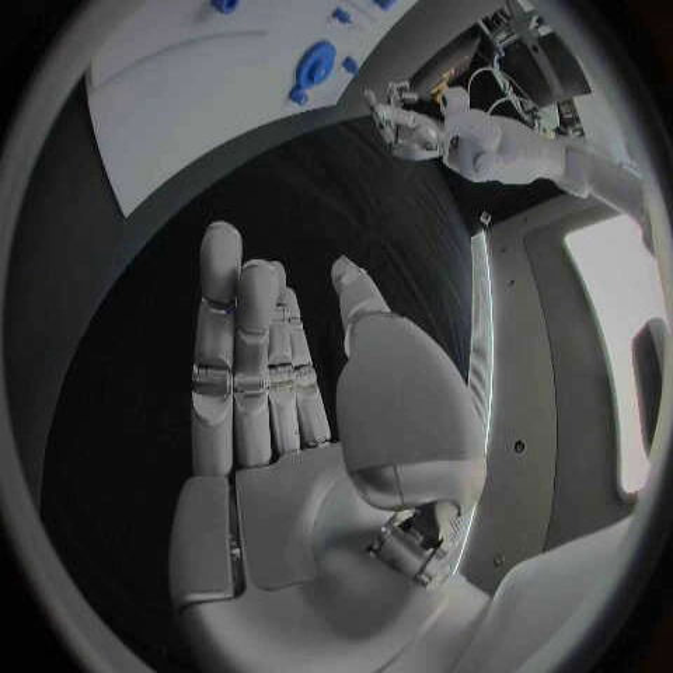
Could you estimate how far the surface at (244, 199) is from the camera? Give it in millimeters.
557 mm
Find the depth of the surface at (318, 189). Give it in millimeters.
755 mm
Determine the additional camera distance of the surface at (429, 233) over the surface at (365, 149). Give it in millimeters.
321 mm
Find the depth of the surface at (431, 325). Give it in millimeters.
1125 mm
